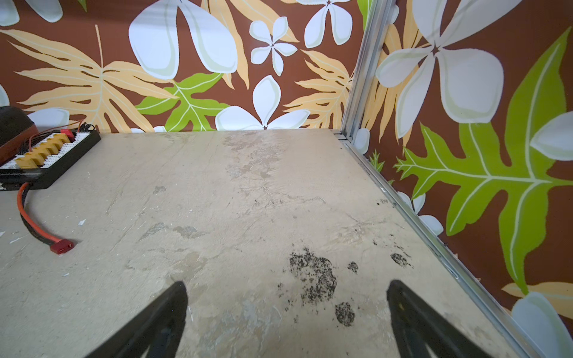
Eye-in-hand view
Fingertips to the board near column 49, row 155, what's the distance?
(A) 19 centimetres (B) 9 centimetres (C) 42 centimetres
(C)
